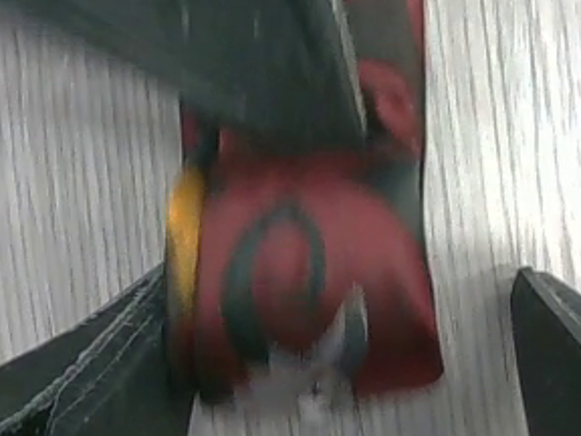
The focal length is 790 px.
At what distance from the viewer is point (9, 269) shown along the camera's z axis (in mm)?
161

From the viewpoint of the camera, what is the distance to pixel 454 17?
0.495ft

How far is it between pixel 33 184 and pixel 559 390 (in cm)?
10.6

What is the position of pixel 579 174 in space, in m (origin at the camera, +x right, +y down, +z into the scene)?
(0.056, -0.008, 0.148)

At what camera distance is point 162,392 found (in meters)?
0.123

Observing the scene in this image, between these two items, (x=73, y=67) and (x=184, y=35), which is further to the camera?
(x=73, y=67)

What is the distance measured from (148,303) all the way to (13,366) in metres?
0.028

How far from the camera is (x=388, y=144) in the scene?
0.434 ft

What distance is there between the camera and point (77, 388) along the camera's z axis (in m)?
0.093

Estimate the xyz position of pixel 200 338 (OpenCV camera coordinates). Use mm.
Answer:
(-14, 18, 125)

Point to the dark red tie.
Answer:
(307, 279)

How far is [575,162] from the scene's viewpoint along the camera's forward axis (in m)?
0.148

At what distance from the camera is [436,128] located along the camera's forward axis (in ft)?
0.496

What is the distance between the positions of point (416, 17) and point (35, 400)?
0.307 feet

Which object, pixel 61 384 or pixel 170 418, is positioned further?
pixel 170 418

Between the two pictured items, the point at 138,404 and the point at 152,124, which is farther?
the point at 152,124

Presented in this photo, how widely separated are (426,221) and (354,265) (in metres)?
0.033

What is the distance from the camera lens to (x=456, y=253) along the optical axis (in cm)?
15.1
